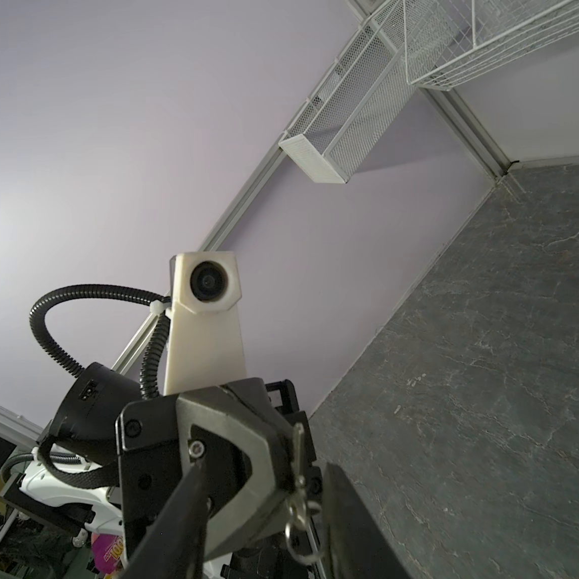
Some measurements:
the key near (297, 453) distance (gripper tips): 1.8 cm
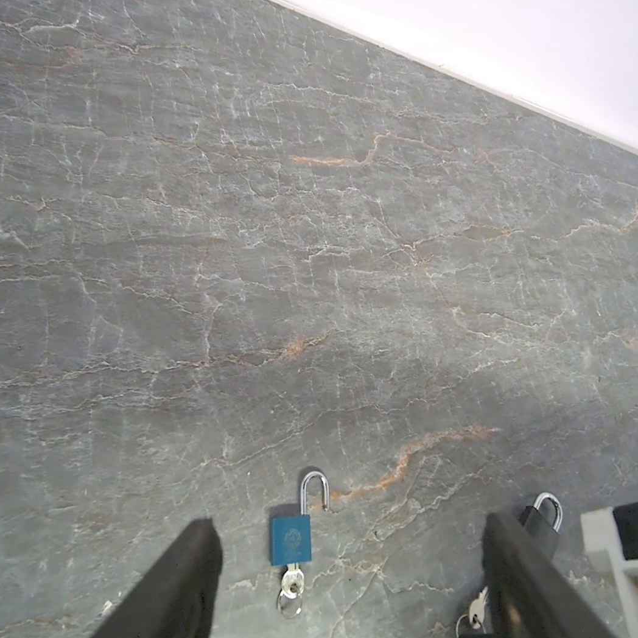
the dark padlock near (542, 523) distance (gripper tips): 28.8 cm
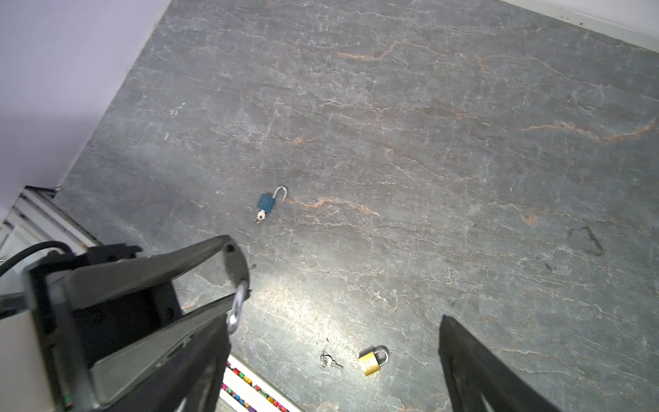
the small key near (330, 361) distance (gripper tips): 31.7 cm
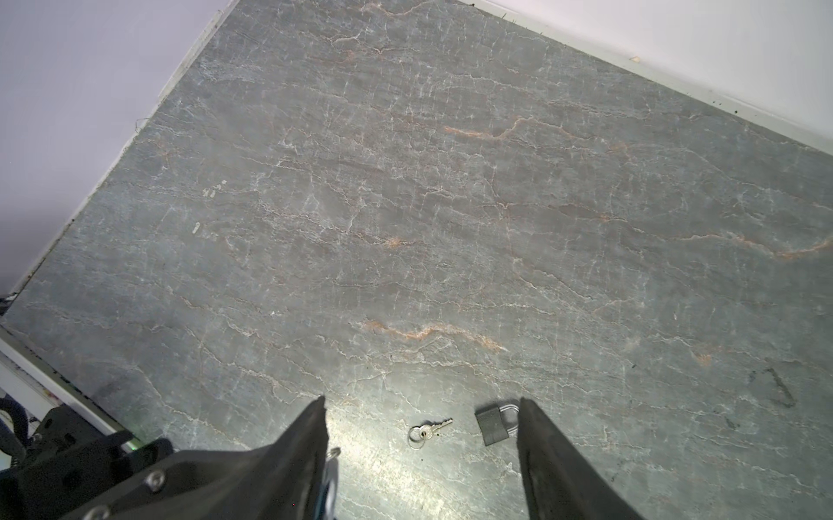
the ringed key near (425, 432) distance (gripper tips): 27.5 cm
